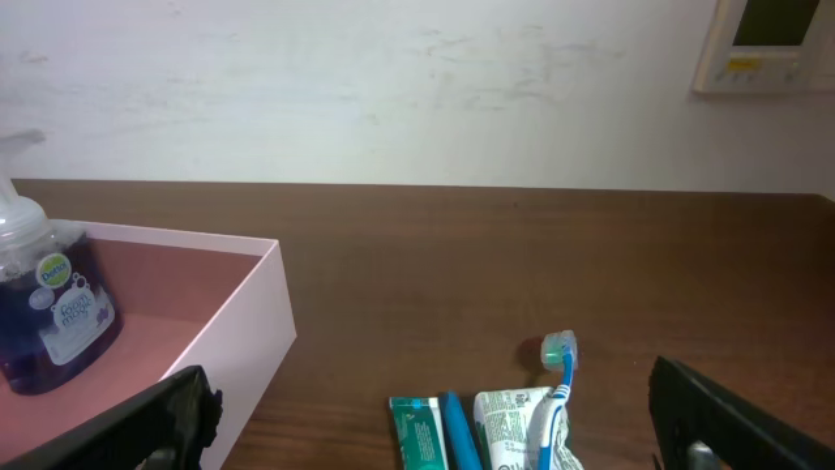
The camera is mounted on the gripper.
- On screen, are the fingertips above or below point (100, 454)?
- In the image, the fingertips are above point (100, 454).
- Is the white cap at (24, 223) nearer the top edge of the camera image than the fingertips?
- Yes.
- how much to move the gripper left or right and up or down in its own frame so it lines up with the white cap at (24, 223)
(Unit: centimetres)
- It's 24.9 centimeters to the left and 3.4 centimeters down in the gripper's frame.
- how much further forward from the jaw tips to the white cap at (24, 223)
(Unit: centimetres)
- Roughly 17.1 centimeters.
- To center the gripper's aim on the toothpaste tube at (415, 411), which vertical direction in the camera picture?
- Down, in the image.
